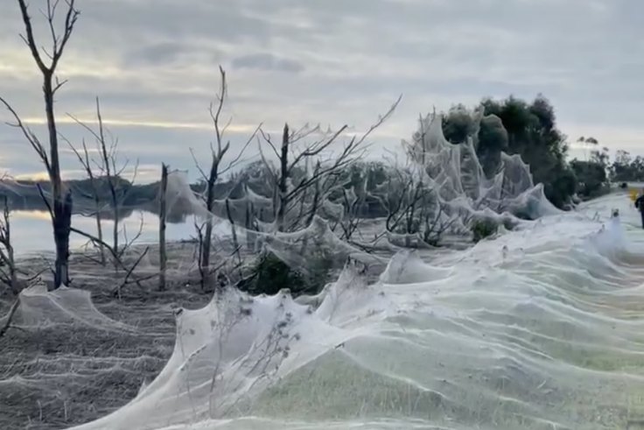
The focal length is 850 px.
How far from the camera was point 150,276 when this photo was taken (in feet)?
36.1

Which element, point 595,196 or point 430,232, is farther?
point 595,196

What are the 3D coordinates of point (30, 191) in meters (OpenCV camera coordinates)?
(-4.42, -0.36, 12.94)

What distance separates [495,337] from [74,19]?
682cm

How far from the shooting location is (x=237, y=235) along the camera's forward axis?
12.1 metres

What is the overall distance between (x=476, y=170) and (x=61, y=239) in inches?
676

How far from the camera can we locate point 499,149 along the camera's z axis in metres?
32.1

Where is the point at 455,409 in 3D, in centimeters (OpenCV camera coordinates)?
(75, 109, 480)

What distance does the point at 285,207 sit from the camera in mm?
12938

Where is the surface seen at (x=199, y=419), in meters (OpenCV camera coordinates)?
(-0.63, 1.05, 4.40)

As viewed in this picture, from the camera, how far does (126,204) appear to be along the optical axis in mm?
14312

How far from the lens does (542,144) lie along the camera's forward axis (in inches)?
1484

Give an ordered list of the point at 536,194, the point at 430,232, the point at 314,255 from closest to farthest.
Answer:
1. the point at 314,255
2. the point at 430,232
3. the point at 536,194

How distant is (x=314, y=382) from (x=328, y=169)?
8082mm

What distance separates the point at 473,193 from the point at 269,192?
9360 mm

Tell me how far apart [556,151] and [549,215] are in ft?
53.0

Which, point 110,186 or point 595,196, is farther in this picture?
point 595,196

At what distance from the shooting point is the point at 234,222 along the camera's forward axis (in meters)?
14.0

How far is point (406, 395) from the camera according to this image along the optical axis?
477cm

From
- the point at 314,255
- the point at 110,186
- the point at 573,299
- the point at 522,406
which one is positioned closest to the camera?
the point at 522,406

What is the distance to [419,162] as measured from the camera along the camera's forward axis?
72.8 ft

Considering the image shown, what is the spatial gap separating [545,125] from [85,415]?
37270 millimetres
